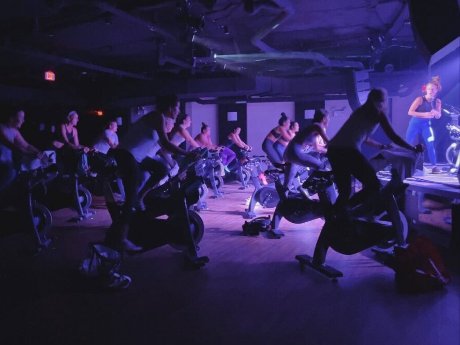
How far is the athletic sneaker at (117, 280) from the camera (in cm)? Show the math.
Edges: (107, 280), (131, 280)
Actual span across the view ≈ 21.3 cm
Span in the image = 131 - 107 = 24 px
Focal length ≈ 370 px
Distance = focal length * actual span / span in the image = 370 * 21.3 / 24 = 328.4 cm
